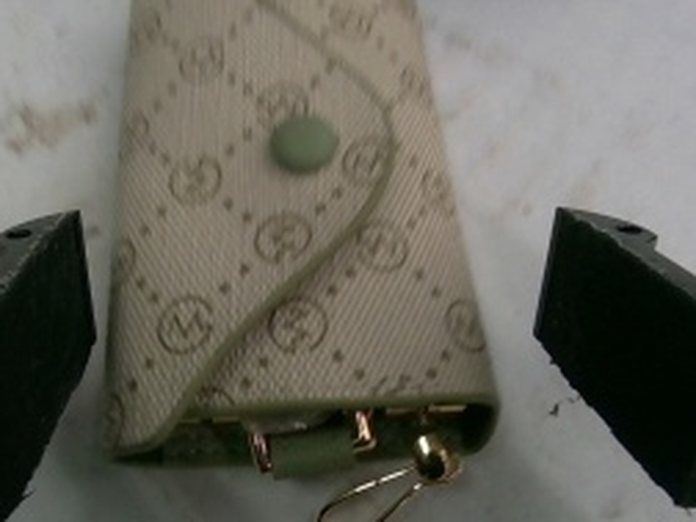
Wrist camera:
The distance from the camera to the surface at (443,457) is 99 millimetres.
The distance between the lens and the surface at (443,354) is 90 millimetres.
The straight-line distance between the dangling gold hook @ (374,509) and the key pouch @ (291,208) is 52 millimetres.
